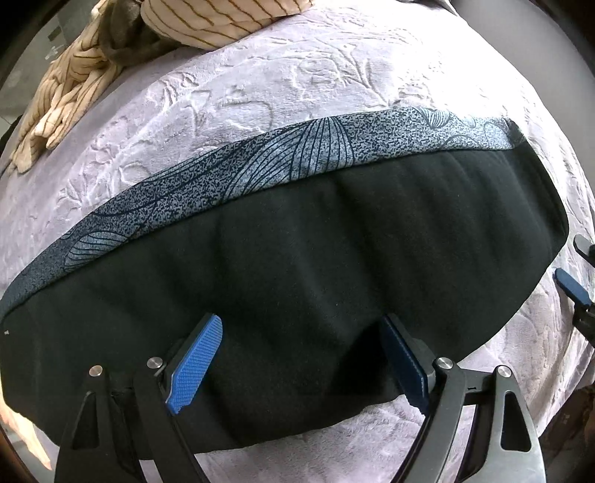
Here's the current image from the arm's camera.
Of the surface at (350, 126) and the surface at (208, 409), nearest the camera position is the surface at (208, 409).
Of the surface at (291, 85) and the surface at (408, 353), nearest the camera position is the surface at (408, 353).
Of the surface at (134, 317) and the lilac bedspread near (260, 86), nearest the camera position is the surface at (134, 317).
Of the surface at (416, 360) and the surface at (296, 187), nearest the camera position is the surface at (416, 360).
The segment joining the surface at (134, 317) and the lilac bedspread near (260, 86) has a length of one hundred eighty-two millimetres.
